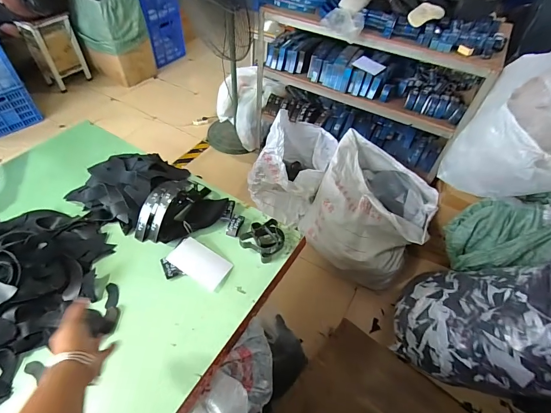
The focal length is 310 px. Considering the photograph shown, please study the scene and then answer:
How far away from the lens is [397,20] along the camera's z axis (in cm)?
119.2

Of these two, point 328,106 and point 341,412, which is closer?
point 341,412

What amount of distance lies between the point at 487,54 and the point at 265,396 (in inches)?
52.96

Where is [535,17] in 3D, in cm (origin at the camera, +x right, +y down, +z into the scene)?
(135.9, -98.9, 162.9)

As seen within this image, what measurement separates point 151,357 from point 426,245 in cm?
146.3

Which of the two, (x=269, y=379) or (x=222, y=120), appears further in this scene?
(x=222, y=120)

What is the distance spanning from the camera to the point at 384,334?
1.482 meters

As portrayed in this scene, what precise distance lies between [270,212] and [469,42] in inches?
46.72

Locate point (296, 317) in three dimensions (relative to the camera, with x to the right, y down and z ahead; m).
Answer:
(0.097, 0.526, 1.447)

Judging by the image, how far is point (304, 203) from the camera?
177.2cm

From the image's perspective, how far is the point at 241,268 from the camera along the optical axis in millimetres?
843

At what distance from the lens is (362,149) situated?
4.985 feet

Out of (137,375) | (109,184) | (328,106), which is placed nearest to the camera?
(137,375)

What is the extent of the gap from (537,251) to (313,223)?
931mm

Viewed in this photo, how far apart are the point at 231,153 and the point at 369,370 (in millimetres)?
1625

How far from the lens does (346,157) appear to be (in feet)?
4.961

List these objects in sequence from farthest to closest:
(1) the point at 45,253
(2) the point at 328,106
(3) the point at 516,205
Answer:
(2) the point at 328,106
(3) the point at 516,205
(1) the point at 45,253

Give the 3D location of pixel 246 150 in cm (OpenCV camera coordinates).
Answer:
(-20.8, -40.1, 218.3)

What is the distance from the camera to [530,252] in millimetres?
1239

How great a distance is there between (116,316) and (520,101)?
4.779 feet

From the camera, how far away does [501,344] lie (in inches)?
41.62

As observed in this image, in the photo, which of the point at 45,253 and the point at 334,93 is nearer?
the point at 45,253

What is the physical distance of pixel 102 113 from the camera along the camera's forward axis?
2484mm
